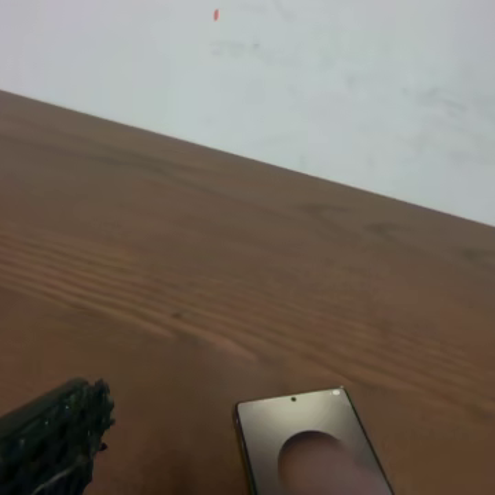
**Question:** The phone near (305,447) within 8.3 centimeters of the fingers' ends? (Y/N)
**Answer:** N

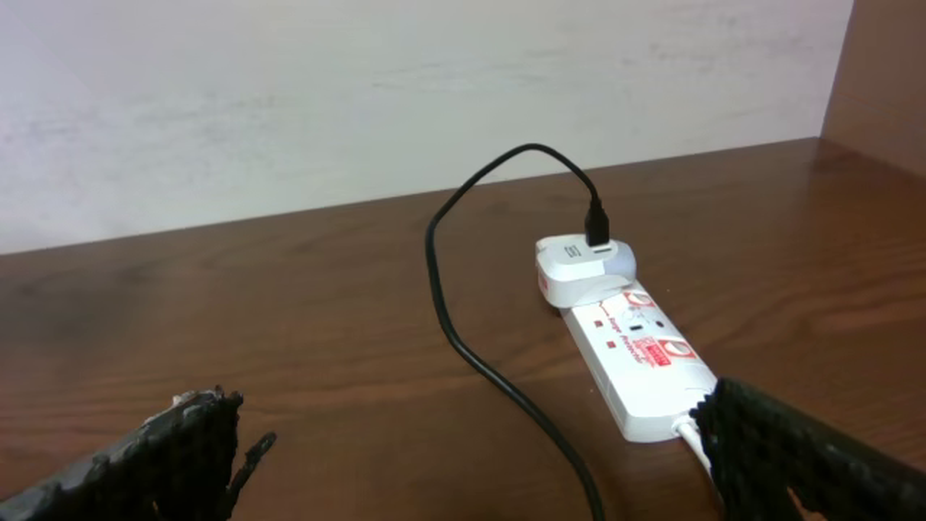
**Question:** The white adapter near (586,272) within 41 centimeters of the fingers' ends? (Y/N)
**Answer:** Y

